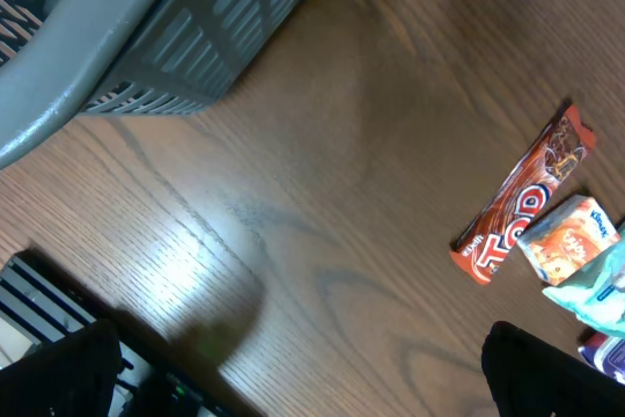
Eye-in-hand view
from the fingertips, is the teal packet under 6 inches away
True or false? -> False
